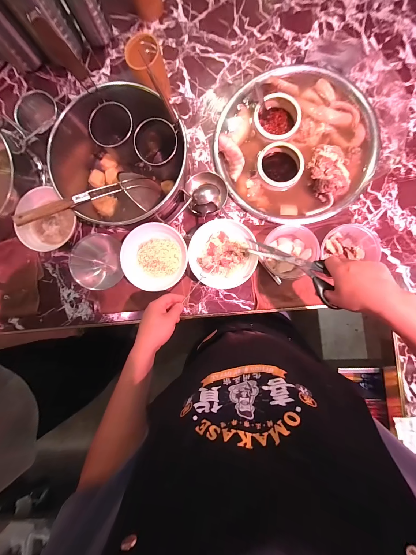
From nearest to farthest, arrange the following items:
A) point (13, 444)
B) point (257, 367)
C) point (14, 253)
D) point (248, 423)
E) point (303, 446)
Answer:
point (303, 446) < point (248, 423) < point (257, 367) < point (13, 444) < point (14, 253)

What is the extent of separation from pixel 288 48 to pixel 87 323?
0.985 m

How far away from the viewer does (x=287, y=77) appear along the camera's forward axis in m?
0.620

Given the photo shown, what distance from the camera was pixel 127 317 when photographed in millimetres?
652

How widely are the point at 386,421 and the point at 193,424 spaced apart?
719 mm

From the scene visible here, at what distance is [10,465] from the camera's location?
1.714 feet

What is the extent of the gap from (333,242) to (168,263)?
0.434m

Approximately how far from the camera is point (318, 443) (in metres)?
0.217

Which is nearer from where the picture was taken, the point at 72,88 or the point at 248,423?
the point at 248,423

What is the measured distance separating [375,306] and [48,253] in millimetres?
821

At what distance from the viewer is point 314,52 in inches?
24.22

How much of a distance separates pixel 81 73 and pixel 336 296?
2.424ft

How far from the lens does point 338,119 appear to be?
61.3 centimetres

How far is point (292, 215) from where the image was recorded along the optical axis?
0.619 metres

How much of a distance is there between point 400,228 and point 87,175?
94.4cm

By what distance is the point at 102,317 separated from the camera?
2.111 feet

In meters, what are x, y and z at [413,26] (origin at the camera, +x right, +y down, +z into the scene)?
(0.558, -0.682, 0.602)

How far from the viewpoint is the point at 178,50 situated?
654mm

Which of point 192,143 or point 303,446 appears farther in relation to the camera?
point 192,143

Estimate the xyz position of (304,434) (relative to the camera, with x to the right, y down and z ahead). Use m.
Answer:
(0.099, 0.160, 0.226)

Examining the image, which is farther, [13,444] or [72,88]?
[72,88]

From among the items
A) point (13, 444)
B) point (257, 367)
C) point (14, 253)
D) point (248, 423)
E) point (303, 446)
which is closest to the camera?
point (303, 446)

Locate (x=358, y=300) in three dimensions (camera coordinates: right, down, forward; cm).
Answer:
(23.8, 3.6, 35.0)
